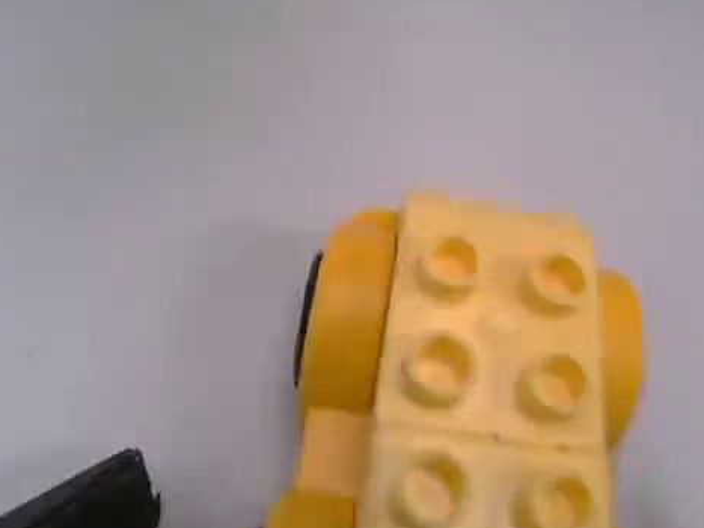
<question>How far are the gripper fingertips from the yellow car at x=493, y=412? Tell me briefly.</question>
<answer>The gap from the gripper tips to the yellow car at x=493, y=412 is around 23 millimeters.</answer>
